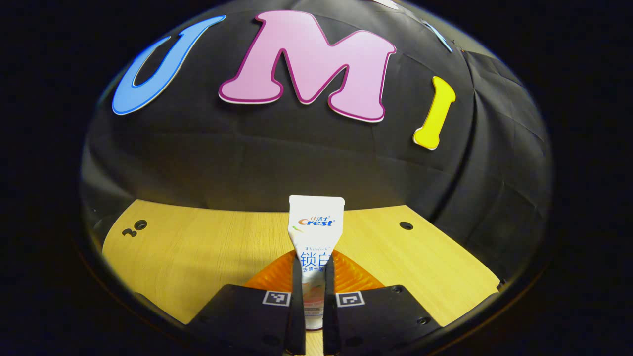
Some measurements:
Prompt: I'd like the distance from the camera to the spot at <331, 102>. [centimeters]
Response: Roughly 28.7cm.

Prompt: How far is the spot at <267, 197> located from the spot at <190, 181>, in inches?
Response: Roughly 8.5in.

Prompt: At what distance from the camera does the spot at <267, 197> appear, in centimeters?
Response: Roughly 39.4cm.

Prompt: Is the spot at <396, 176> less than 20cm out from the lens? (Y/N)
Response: N.

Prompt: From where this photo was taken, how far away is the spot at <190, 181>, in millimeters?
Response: Roughly 306mm.

